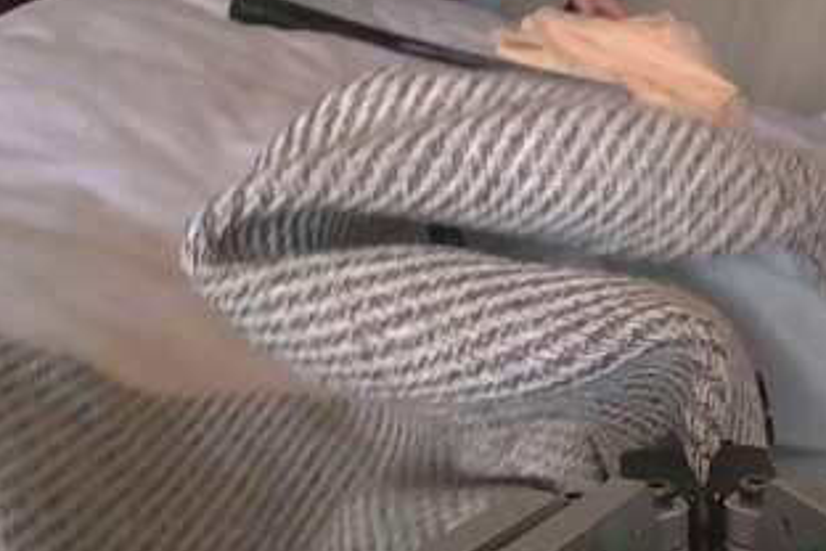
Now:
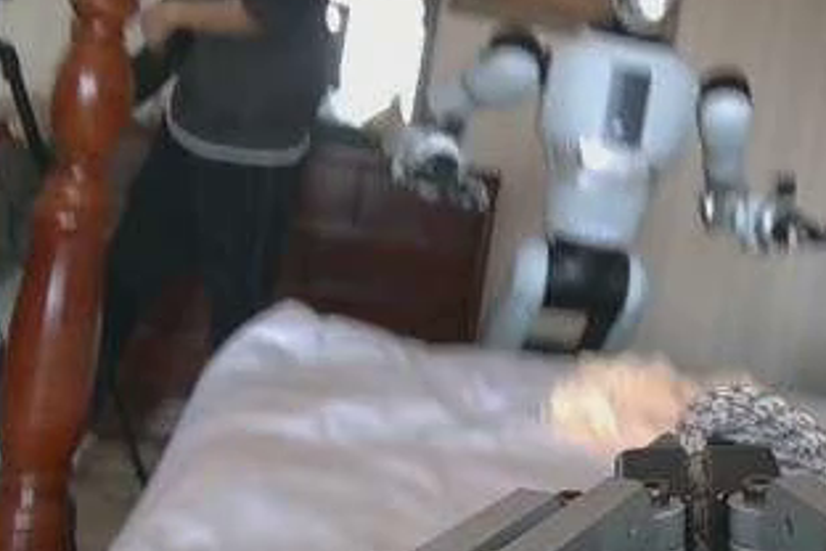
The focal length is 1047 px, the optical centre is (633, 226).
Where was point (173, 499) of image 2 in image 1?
[25, 10]
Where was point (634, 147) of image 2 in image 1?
out of view
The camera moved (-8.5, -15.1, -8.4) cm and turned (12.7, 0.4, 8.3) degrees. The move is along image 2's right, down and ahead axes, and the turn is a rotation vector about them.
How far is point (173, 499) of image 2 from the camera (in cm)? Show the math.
Same point in image 1: (25, 10)
Lens distortion: small
With the camera's turn undone = (25, 10) rotated by (-12.7, -0.4, -8.3) degrees = (14, 333)
Shift in y = 333 − 499 = -166 px
Pixels from centre = 333 − 226 = 107 px
Depth = (focal length × move down − pixels from centre × move ahead) ÷ shift = (1047 × (-15.1) − 107 × (-8.4)) ÷ (-166) = (-15809.7 − (-898.8)) ÷ (-166) = -14910.9 ÷ (-166) = 89.8 cm
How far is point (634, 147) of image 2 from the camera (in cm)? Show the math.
Same point in image 1: out of view, so can't triangulate
Estimated depth ≈ 189.7 cm
